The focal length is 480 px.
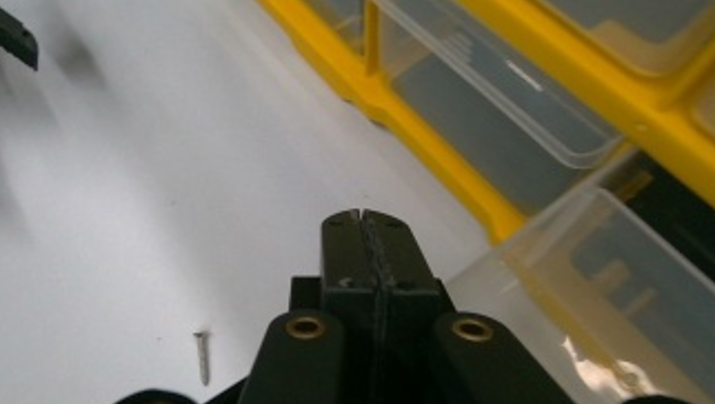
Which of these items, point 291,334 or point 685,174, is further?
point 685,174

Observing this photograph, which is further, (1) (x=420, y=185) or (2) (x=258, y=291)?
(1) (x=420, y=185)

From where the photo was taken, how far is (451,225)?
0.250 m

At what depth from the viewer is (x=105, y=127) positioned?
0.277 metres

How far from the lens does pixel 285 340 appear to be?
0.220 ft

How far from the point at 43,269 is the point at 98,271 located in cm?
3.1

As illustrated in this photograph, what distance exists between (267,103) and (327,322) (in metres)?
0.230

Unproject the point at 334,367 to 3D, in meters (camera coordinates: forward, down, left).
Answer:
(0.062, 0.022, 0.003)

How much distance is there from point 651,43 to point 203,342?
206 millimetres

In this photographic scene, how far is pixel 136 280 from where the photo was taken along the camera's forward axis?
23.7cm

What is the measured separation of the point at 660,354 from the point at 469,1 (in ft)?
0.448

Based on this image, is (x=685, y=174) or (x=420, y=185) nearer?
(x=685, y=174)

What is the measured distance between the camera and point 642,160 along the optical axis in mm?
169

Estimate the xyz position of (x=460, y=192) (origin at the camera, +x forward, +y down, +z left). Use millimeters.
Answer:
(236, -5, -49)

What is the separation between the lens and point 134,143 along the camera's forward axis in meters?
0.272

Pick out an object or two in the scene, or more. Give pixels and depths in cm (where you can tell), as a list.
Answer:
- clear drawer [620, 280]
- screw [203, 354]: 22.0 cm

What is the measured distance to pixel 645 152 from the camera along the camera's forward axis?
151 mm

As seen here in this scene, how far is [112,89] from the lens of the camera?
289 mm
